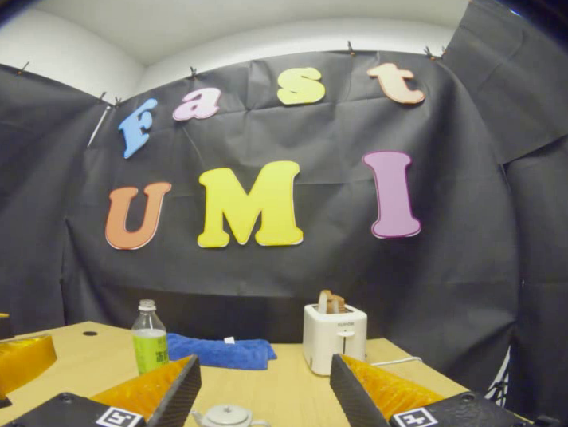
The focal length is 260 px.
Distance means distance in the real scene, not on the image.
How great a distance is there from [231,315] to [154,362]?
1.600ft

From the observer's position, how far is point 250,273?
2.619 feet

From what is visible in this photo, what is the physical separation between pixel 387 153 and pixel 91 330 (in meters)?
1.288

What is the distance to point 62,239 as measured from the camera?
955 millimetres

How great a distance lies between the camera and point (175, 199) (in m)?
0.944

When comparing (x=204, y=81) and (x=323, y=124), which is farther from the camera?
(x=204, y=81)

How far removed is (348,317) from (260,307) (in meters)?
0.350

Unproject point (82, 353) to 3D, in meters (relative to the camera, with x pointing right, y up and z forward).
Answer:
(-0.563, -0.405, 0.460)

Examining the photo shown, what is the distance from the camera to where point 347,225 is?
77.1 centimetres

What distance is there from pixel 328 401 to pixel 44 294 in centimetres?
125.4

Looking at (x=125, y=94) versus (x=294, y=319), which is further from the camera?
(x=125, y=94)

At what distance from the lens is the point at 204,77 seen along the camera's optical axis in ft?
4.045

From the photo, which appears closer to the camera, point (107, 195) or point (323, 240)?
point (323, 240)

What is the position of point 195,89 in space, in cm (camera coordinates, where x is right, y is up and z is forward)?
(-43.3, 77.1, 119.8)

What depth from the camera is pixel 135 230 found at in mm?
930

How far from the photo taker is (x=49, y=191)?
93.9 cm

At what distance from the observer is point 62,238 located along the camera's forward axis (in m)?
0.959
